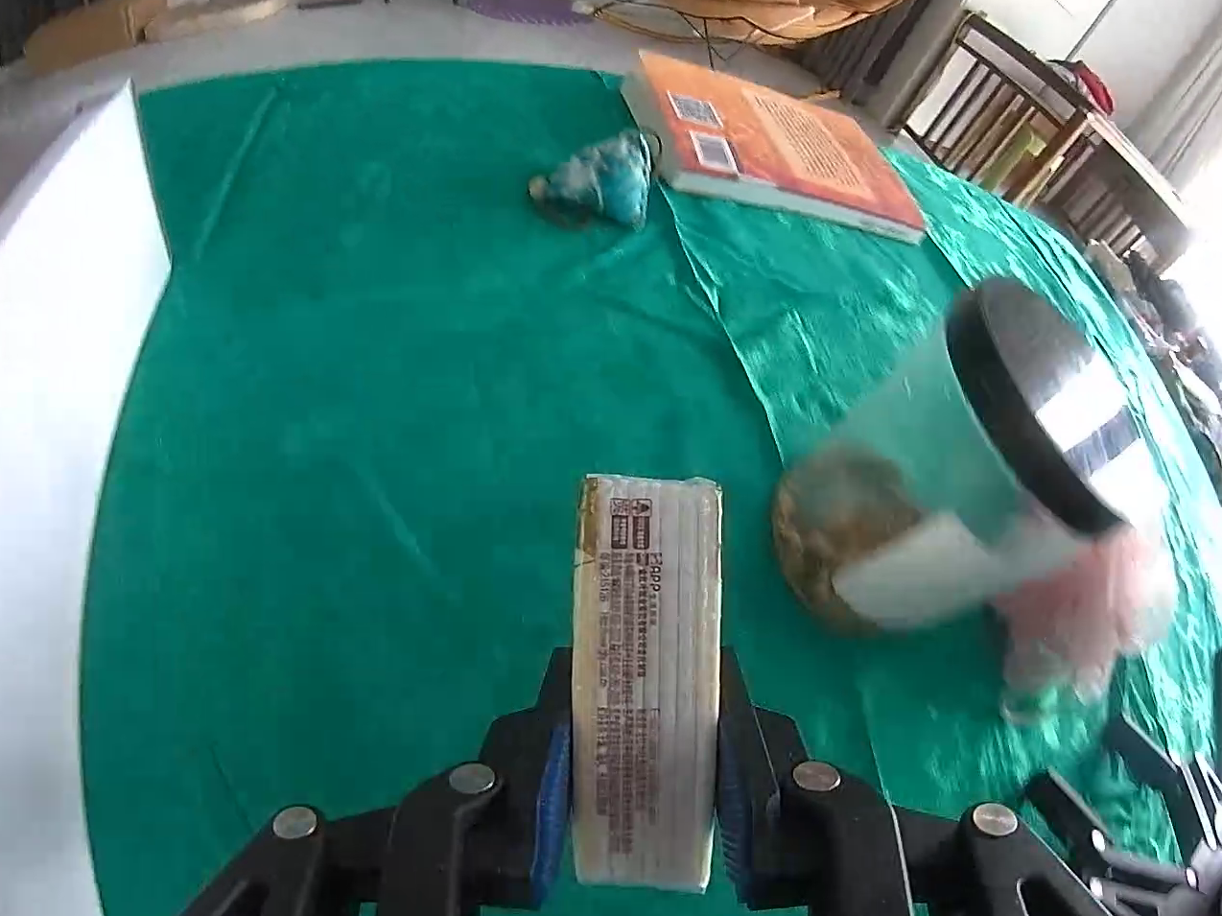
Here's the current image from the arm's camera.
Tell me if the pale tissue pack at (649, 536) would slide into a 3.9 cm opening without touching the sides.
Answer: yes
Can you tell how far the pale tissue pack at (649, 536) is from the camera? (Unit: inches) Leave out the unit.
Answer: 3.9
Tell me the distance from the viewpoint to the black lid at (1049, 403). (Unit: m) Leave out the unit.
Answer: 0.128
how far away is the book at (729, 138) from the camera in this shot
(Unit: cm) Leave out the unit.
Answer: 31.7
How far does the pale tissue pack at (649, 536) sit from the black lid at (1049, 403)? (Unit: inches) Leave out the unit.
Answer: 4.6
